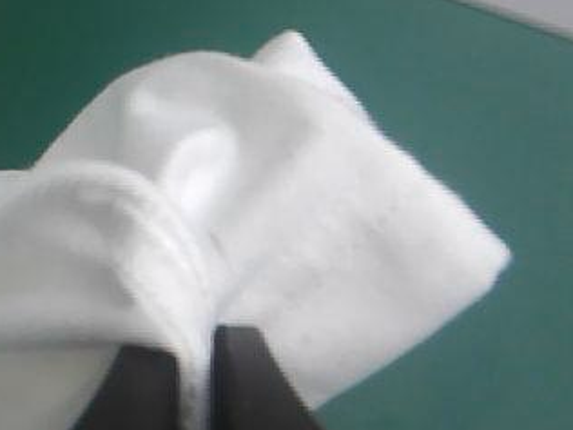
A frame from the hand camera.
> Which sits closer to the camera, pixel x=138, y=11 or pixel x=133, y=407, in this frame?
pixel x=133, y=407
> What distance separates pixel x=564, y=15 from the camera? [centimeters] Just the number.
52.7
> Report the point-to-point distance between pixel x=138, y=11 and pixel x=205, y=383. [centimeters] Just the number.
42.9
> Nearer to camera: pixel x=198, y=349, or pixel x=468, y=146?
pixel x=198, y=349
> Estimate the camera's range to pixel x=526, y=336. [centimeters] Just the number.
46.1
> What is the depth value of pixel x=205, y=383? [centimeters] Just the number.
11.2
